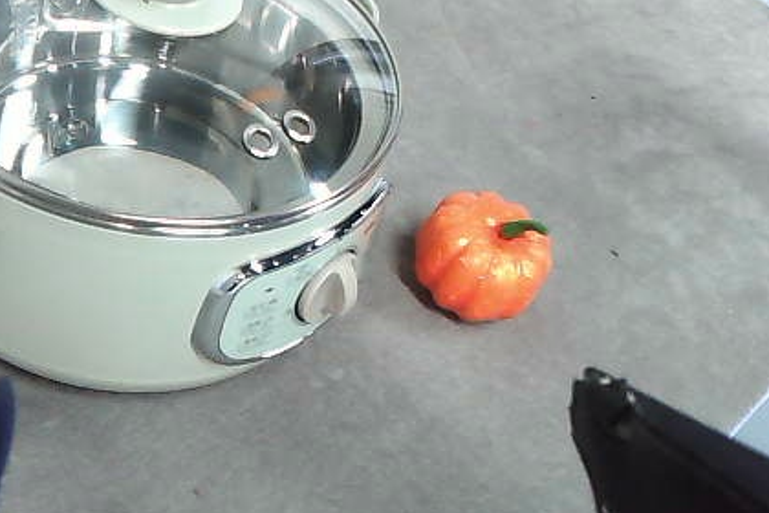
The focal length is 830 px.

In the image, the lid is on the left.
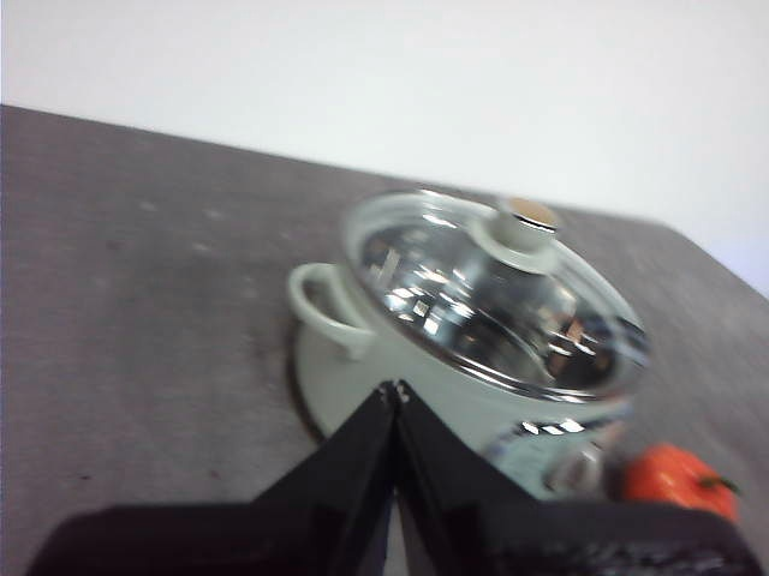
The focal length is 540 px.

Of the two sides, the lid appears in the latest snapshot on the right.
